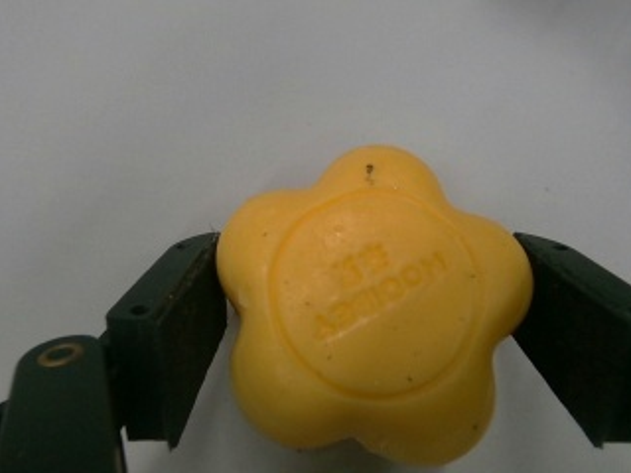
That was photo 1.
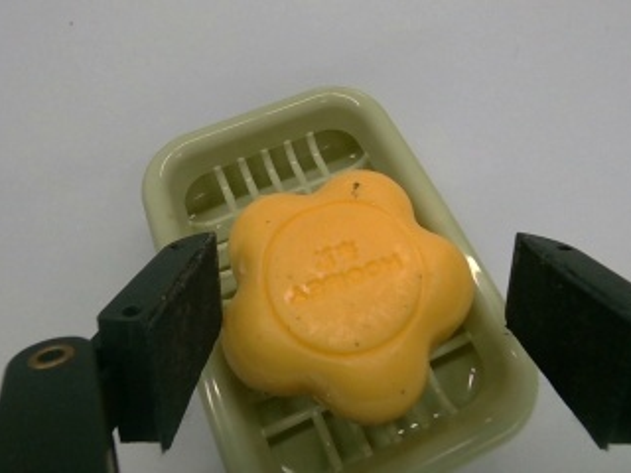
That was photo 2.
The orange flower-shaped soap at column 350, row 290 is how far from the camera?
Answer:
10.0 cm
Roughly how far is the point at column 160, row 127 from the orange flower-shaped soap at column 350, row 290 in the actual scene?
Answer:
12.6 cm
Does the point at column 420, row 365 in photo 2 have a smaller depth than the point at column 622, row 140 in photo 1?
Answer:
Yes
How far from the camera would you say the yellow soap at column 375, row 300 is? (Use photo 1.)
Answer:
6.7 cm
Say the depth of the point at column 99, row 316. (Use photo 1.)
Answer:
11.2 cm
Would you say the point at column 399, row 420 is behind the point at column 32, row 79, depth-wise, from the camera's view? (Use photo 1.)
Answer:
No
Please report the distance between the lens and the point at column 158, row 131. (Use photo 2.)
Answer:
18.2 cm
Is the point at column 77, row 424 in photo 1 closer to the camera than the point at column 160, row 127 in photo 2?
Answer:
Yes
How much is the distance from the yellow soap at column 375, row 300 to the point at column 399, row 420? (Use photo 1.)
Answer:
1.9 cm
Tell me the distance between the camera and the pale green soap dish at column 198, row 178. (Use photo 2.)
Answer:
14.8 cm
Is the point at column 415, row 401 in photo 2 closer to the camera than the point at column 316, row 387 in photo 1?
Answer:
No
